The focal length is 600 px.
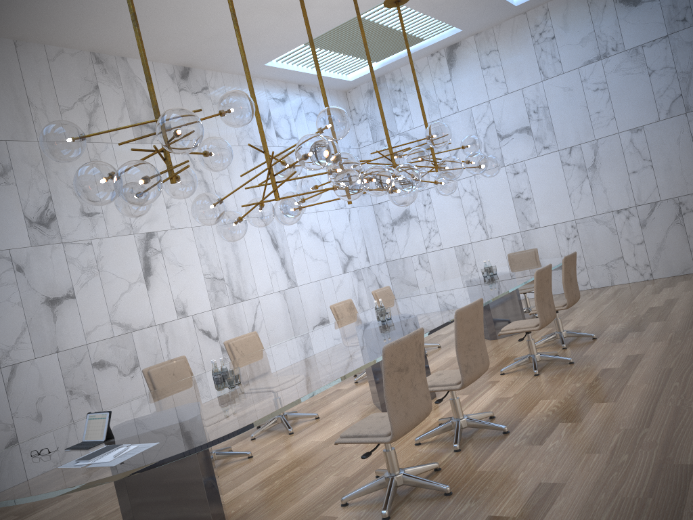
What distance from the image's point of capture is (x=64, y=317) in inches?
277

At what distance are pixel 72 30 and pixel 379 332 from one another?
5.38m

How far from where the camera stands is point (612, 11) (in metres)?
9.76

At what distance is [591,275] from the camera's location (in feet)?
34.5

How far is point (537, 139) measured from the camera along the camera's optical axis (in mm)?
10728

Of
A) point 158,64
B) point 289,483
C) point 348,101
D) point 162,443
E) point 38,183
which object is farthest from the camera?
point 348,101

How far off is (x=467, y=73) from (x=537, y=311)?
22.2 feet

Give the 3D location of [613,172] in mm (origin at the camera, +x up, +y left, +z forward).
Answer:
(1473, -4488, 10090)

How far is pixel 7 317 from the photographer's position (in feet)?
21.4

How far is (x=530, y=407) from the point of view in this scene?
489cm

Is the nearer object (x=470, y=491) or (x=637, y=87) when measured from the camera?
(x=470, y=491)

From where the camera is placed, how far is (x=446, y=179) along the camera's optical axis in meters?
6.78

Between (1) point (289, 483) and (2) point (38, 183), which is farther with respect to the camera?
(2) point (38, 183)

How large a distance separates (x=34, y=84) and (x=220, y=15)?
2.46m

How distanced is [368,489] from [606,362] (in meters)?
3.01

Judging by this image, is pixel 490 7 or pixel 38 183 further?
pixel 490 7

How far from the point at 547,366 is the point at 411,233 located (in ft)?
21.7

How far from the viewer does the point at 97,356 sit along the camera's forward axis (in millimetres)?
7275

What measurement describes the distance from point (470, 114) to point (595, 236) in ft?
10.6

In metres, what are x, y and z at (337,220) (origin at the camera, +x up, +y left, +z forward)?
(0.77, 0.18, 11.74)

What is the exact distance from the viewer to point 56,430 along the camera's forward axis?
4.18 metres

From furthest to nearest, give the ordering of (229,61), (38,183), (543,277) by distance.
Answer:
(229,61) > (38,183) > (543,277)

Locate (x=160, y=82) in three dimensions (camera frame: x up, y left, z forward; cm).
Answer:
(262, 274, 886)
